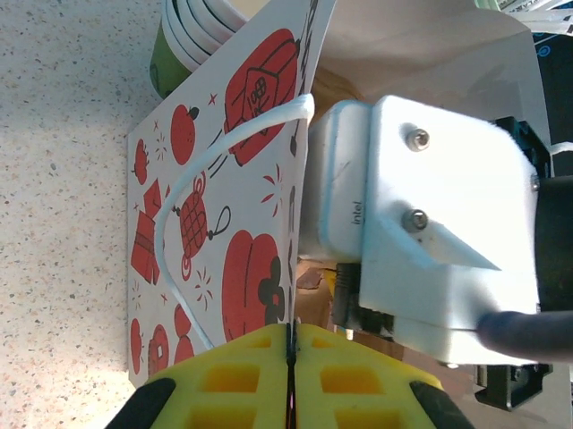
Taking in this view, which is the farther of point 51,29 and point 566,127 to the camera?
point 566,127

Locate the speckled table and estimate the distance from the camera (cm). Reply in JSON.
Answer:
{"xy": [63, 224], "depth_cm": 27.8}

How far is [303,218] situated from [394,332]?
0.034m

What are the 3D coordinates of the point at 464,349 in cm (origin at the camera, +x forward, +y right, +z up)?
(6.5, 3.4, -2.6)

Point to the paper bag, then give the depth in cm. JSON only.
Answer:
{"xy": [225, 232], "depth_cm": 13.6}

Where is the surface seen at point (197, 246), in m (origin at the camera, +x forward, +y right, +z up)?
(0.159, -0.041, -0.015)

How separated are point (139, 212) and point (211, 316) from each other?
14.7 centimetres

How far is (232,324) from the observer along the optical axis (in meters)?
0.132

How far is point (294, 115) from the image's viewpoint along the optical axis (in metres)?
0.090

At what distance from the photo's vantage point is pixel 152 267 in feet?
0.760

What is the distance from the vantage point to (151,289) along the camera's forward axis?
23.3 cm

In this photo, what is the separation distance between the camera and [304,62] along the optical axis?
0.097m

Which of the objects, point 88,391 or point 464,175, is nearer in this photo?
point 464,175

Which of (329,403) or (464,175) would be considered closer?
(329,403)

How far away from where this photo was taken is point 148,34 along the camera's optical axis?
1.076ft

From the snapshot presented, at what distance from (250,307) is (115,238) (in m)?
0.223

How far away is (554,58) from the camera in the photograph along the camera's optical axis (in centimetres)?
61.4

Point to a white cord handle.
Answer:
(159, 232)

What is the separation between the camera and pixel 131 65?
31.7 centimetres

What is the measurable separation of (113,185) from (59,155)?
4.6cm
